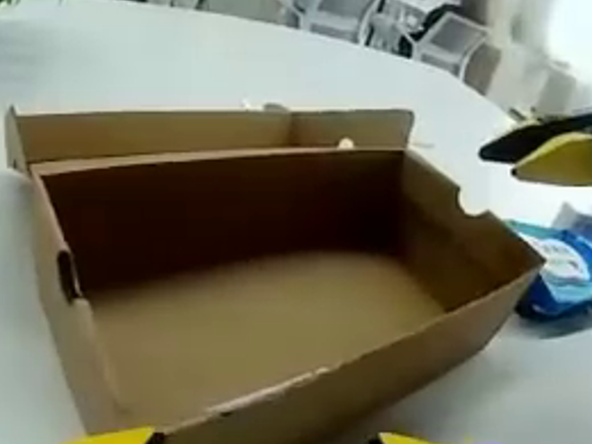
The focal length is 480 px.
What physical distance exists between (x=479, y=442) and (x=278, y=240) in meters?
0.205

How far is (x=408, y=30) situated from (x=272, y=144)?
2.841 meters

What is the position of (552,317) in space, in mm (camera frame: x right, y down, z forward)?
(244, 91, 404)

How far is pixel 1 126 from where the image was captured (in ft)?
1.312

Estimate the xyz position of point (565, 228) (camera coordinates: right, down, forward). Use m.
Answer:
(0.322, 0.009, 0.509)

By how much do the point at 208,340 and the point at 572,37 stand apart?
5152 mm

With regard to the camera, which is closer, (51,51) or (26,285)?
(26,285)

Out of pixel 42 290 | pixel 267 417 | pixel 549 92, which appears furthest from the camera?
pixel 549 92

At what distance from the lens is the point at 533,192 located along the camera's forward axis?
2.206 ft

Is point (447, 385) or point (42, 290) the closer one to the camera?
point (42, 290)

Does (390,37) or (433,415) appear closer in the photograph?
(433,415)

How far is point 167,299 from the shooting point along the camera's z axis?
29.7cm

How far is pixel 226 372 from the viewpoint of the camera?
26.5cm

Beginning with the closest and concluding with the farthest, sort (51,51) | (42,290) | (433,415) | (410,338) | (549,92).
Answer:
(410,338), (42,290), (433,415), (51,51), (549,92)

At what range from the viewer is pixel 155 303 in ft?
0.952

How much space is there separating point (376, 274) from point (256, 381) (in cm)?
15.5

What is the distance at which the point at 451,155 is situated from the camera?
0.673 meters

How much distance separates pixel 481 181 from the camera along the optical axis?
635 mm

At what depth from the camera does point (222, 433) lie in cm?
16.7

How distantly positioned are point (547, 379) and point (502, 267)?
0.352 feet

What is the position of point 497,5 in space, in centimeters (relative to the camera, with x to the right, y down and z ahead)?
(142.6, -149.1, 290.4)

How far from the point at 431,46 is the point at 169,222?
2894 mm

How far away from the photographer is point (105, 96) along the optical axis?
1.661 ft
